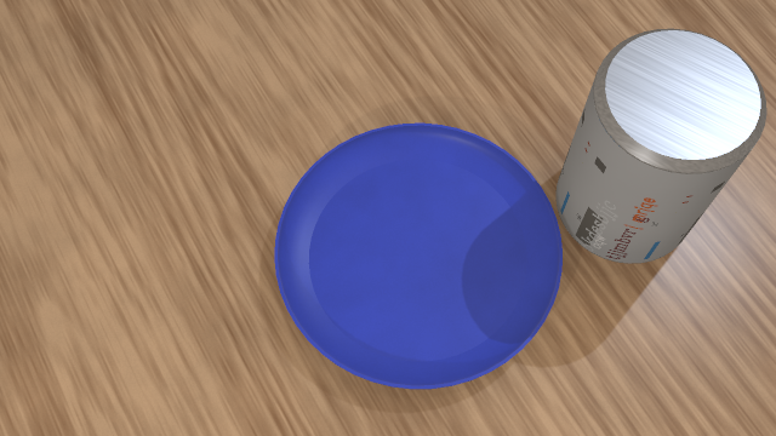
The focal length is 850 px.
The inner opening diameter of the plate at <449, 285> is 15 cm.
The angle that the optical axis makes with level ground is 65°.
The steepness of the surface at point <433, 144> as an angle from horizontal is 28°.
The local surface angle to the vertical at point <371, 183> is 90°.
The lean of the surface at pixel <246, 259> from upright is 90°.
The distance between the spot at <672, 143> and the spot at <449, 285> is 14 cm.
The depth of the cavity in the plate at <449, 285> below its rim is 1 cm.
